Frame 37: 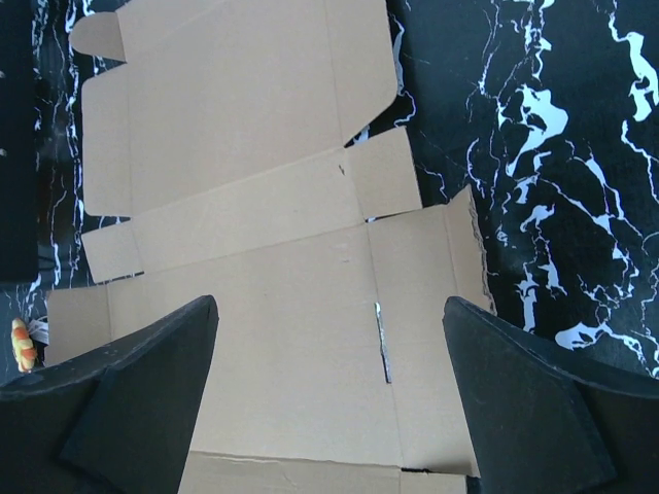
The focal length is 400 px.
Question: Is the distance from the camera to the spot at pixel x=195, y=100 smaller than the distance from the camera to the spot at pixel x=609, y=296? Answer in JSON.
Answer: {"value": false}

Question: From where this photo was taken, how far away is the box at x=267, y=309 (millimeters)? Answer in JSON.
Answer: {"value_mm": 347}

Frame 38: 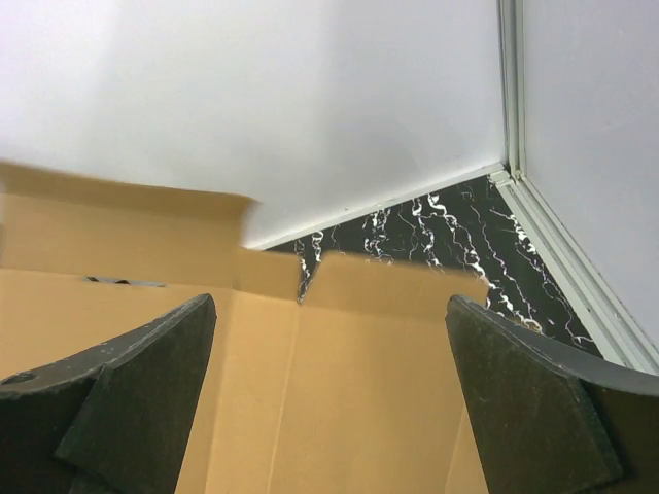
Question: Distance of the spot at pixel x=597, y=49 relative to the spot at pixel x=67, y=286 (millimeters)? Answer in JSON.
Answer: {"value_mm": 588}

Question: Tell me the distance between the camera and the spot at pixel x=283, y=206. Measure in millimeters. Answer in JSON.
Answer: {"value_mm": 867}

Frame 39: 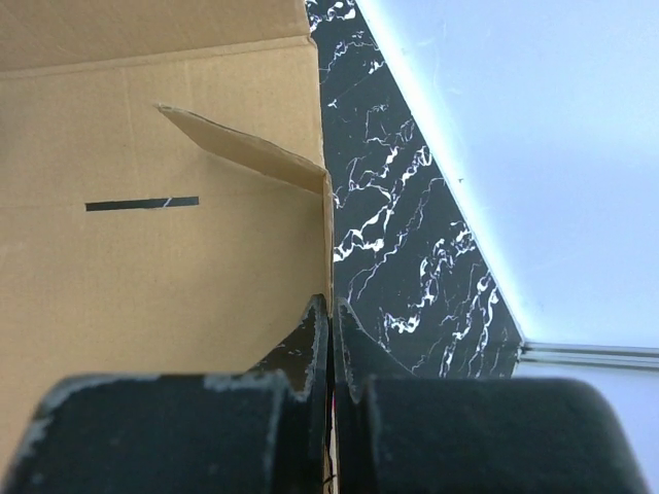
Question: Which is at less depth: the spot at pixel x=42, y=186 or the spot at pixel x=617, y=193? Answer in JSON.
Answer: {"value": "spot at pixel x=42, y=186"}

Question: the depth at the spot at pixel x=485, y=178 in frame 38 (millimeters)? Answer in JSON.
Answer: {"value_mm": 813}

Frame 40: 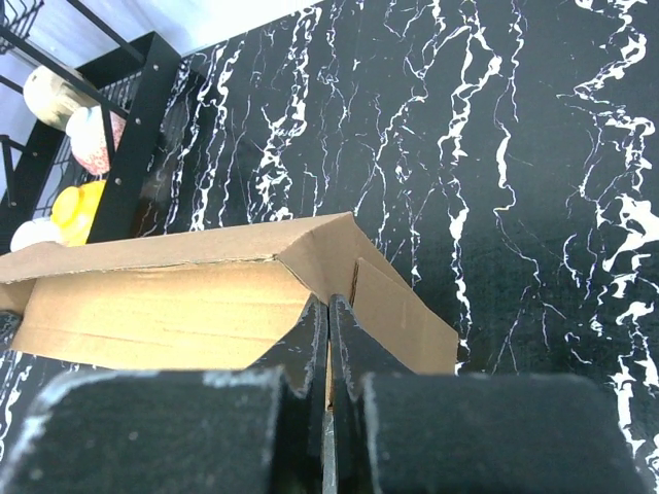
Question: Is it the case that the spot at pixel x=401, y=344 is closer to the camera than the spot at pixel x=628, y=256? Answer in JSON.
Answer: {"value": true}

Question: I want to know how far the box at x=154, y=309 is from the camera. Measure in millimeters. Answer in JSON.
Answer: {"value_mm": 246}

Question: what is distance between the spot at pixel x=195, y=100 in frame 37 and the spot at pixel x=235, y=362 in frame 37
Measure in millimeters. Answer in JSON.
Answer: {"value_mm": 256}

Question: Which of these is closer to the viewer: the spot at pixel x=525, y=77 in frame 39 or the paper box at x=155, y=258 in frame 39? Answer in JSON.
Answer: {"value": "paper box at x=155, y=258 in frame 39"}

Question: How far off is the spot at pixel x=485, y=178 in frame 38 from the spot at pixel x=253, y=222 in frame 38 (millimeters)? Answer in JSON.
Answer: {"value_mm": 496}

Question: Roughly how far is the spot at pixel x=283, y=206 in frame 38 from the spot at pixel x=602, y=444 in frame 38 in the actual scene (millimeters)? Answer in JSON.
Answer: {"value_mm": 828}

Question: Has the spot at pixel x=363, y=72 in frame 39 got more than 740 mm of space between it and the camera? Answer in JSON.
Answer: {"value": false}

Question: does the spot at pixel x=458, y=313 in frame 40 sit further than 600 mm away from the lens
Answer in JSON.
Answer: {"value": false}

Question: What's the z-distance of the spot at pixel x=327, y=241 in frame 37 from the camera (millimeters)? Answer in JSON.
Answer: {"value_mm": 320}

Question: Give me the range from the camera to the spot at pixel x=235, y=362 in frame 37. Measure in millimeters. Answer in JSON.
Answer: {"value_mm": 362}

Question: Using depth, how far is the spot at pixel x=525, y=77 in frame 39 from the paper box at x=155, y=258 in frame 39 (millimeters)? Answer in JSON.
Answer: {"value_mm": 459}

